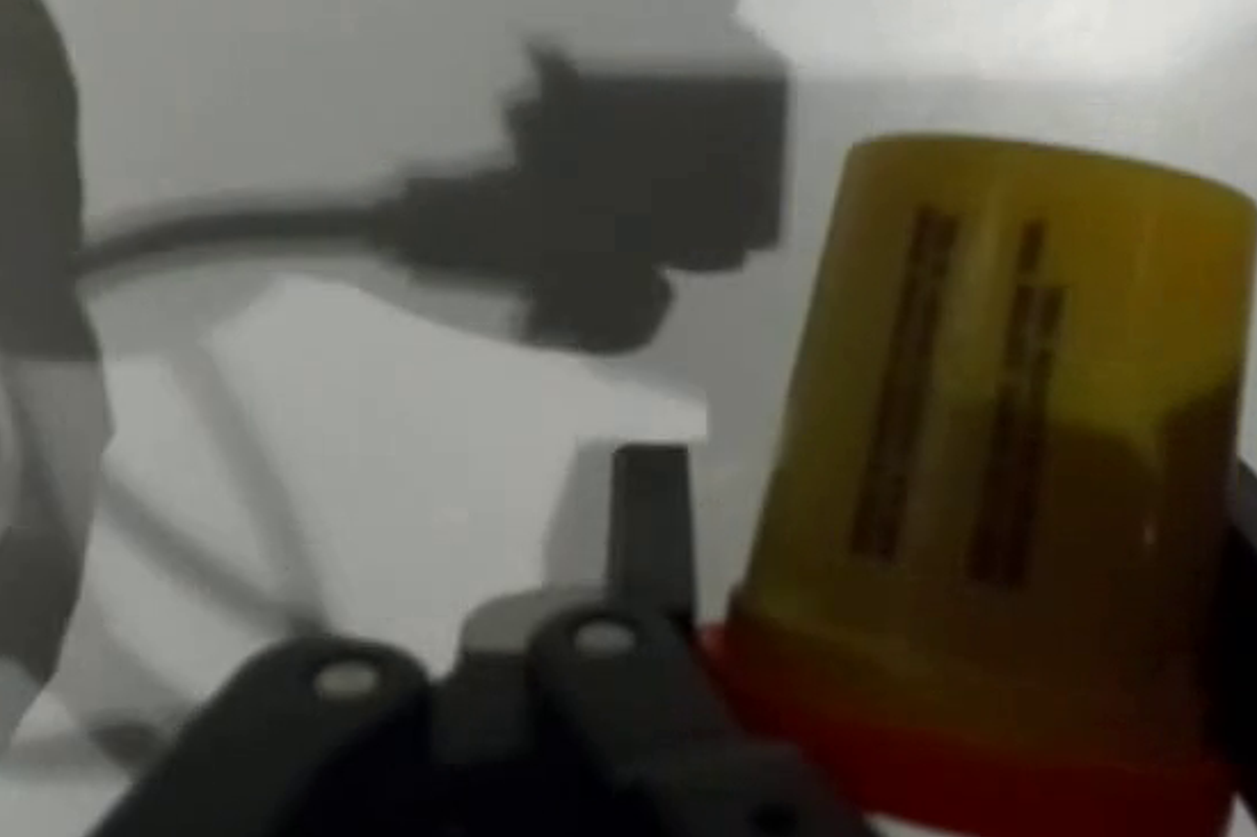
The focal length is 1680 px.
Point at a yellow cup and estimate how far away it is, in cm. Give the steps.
Location: (974, 600)
Edge pixels: (960, 831), (1053, 149)
Apparent size = sqrt((1053 - 960)^2 + (831 - 149)^2) = 688 px
True size ≈ 5.9 cm
Distance = focal length * true size / apparent size = 1680 * 5.9 / 688 = 14.4 cm
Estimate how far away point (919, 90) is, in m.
0.247
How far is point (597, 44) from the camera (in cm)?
24.2
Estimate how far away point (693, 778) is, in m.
0.099
